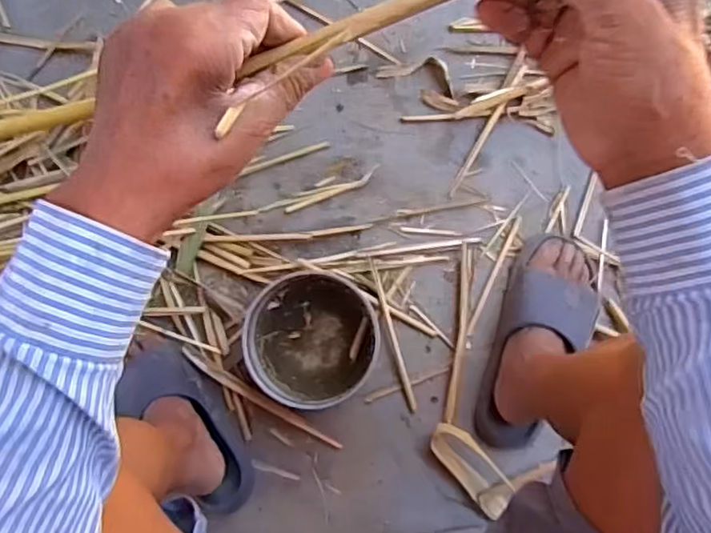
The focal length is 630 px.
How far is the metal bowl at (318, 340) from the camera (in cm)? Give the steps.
Endpoints: (310, 270), (310, 410)
True size ≈ 17.5 cm
Size in the image = 410 − 270 = 140 px
Depth = focal length × true size / size in the image = 630 × 17.5 / 140 = 78.8 cm
